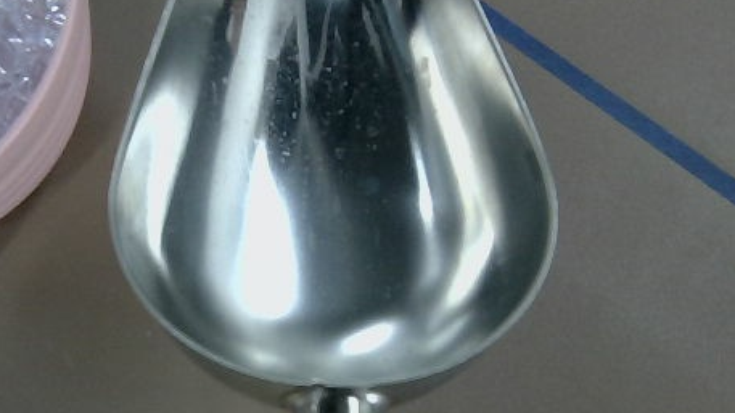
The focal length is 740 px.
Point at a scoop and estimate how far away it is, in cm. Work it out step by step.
Position in the image: (332, 193)
Edge pixels: (190, 347), (552, 187)
Size in pixels = √((552 − 190)² + (347 − 187)²) = 396 px
Real size ≈ 9.9 cm
Depth = focal length × real size / size in pixels = 740 × 9.9 / 396 = 18.5 cm
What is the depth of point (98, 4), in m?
0.38
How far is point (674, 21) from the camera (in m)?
0.35
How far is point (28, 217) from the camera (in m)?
0.35
